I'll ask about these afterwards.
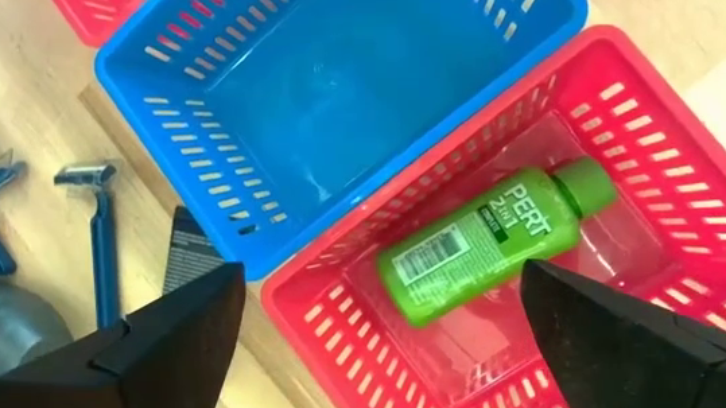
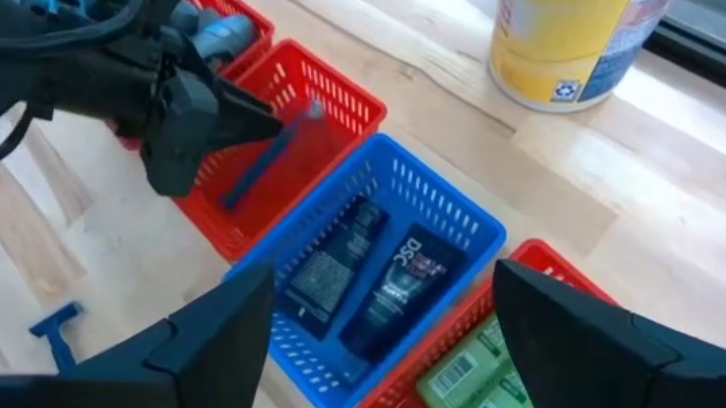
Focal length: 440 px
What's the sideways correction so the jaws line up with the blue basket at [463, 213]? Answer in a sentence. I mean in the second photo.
Laterally, the blue basket at [463, 213] lies away from the gripper tips by 6.1 cm to the right.
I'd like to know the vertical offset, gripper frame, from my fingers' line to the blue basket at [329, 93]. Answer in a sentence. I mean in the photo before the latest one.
In the wrist camera image, the vertical offset of the blue basket at [329, 93] from the gripper's pointing line is 3.4 cm up.
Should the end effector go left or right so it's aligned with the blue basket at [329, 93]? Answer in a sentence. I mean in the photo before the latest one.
The side of the gripper that the blue basket at [329, 93] is on is the left.
